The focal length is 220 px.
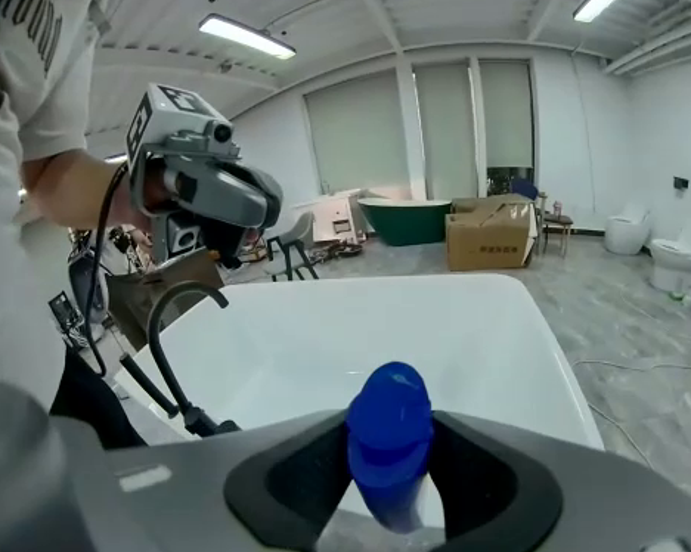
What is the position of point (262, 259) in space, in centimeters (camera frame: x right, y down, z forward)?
(-150.3, -31.7, 407.6)

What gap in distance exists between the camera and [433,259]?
2383 mm

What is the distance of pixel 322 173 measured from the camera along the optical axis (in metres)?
3.858

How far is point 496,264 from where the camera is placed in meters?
1.810

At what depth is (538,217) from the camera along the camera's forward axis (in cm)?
182.8

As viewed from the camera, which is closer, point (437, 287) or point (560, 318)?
point (437, 287)

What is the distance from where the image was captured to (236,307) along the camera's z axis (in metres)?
1.191

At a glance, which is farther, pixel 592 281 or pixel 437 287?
pixel 592 281

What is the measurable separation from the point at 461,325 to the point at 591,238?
3.324 m

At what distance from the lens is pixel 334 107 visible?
10.795 ft

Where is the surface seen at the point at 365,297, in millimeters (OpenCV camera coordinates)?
(79, 86, 898)

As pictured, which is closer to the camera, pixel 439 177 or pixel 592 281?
pixel 592 281

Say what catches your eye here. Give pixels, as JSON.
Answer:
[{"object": "bottle", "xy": [387, 442]}]

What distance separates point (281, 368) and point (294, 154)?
376.9 centimetres

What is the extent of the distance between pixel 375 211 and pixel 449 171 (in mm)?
1321

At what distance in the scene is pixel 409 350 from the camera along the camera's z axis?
85.2 centimetres

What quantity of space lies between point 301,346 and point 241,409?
46.0cm

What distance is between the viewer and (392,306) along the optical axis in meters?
0.858
